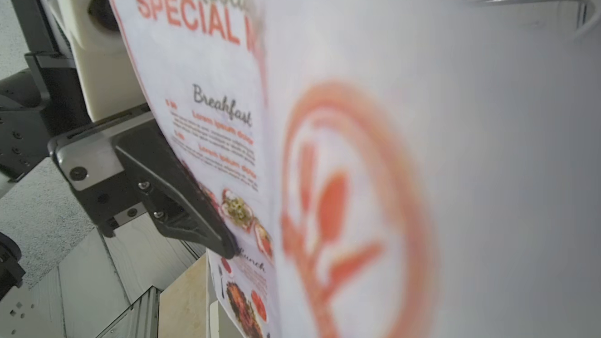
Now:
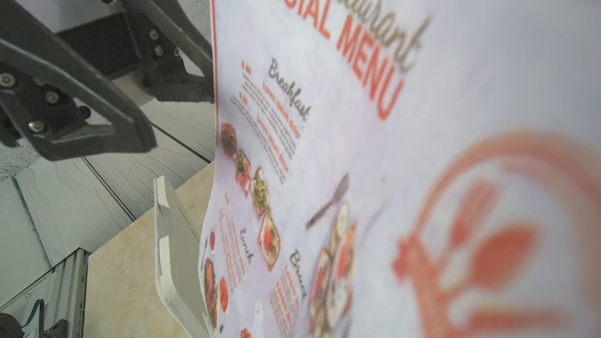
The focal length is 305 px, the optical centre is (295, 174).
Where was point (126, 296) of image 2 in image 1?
[191, 335]
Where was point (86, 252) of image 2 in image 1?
[158, 289]
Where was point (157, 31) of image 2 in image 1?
moved
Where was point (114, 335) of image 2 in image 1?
out of view
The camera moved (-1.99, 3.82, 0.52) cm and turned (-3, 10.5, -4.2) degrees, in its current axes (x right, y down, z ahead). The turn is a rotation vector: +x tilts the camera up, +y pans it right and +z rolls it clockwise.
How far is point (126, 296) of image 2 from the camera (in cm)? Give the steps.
Match in image 1: (191, 335)
Lens distortion: small, but non-square pixels can throw off triangulation
Depth: about 56.1 cm
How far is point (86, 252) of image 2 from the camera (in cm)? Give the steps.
Match in image 1: (158, 289)
Lens distortion: small, but non-square pixels can throw off triangulation
Depth: about 73.4 cm
